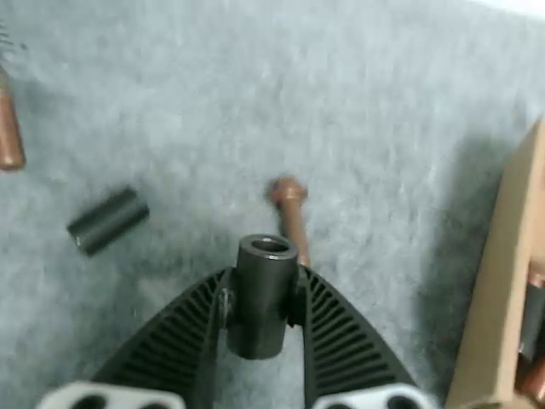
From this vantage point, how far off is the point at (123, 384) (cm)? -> around 7.5 cm
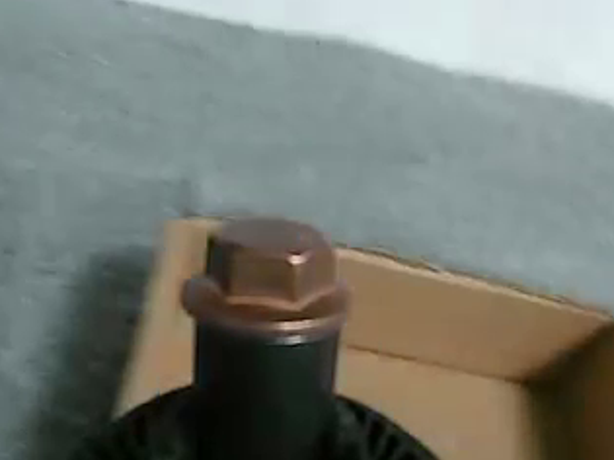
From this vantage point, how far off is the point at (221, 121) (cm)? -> around 39.2 cm
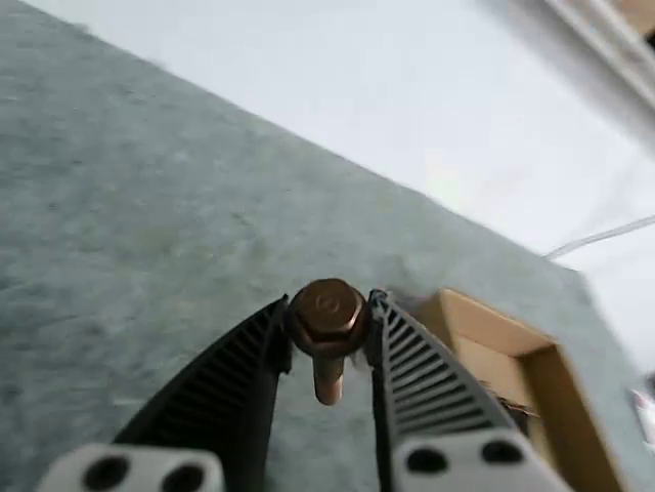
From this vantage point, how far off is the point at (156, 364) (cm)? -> around 23.9 cm
